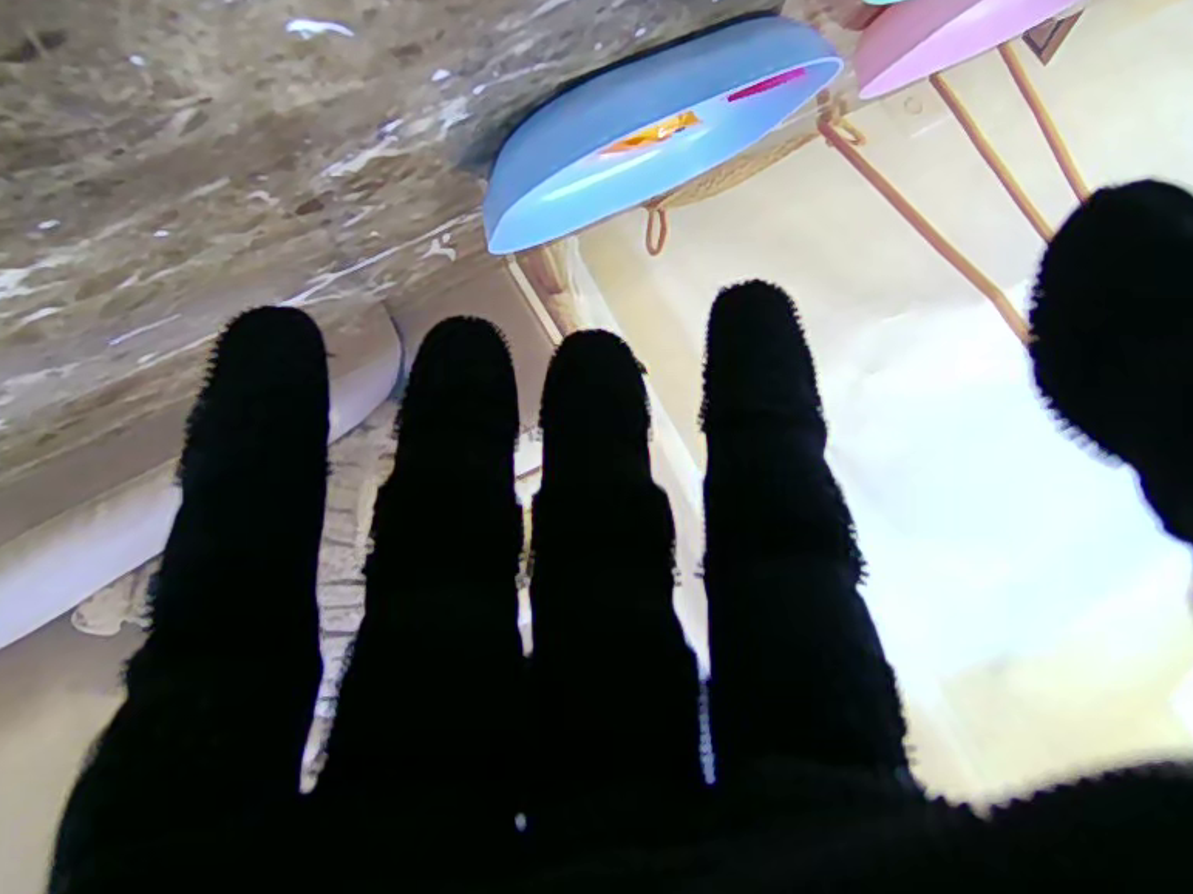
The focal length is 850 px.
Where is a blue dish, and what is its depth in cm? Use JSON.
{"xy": [677, 110], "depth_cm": 25.1}
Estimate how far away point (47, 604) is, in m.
0.503
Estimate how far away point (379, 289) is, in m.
0.433
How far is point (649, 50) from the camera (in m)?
0.252
